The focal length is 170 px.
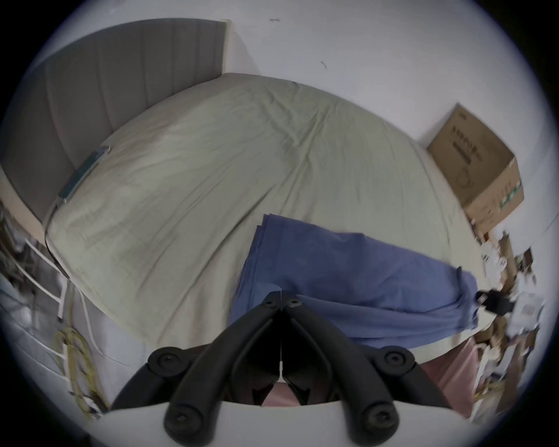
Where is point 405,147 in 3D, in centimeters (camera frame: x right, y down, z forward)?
(59.0, -36.2, 57.3)

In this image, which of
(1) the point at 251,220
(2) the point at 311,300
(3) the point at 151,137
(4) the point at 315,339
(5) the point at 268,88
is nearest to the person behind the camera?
(4) the point at 315,339

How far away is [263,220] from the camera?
197 millimetres

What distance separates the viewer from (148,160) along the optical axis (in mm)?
218

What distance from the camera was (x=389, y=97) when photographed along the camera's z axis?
664mm

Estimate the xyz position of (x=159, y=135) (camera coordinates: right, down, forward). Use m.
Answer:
(-0.259, -0.191, 0.260)

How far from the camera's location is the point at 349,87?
69.5 centimetres

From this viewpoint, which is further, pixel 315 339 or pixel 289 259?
pixel 289 259

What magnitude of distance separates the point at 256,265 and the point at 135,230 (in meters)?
0.161

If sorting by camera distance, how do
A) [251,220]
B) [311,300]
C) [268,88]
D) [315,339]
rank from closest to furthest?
[315,339]
[311,300]
[251,220]
[268,88]

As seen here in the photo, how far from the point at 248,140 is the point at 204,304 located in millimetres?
282

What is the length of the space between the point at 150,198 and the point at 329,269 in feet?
0.825

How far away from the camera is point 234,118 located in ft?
1.088

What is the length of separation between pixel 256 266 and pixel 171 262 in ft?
0.303

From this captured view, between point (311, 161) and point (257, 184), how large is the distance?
124mm

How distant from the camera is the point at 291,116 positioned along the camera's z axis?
39.2 cm

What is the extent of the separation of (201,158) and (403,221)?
1.301 ft

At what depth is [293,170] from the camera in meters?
0.266

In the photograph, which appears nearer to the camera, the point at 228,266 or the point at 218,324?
the point at 218,324

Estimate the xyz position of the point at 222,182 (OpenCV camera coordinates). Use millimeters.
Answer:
(-80, -59, 221)

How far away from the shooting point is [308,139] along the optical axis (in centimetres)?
33.7

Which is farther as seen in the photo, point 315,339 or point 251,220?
point 251,220

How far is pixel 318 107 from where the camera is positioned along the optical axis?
49.9cm
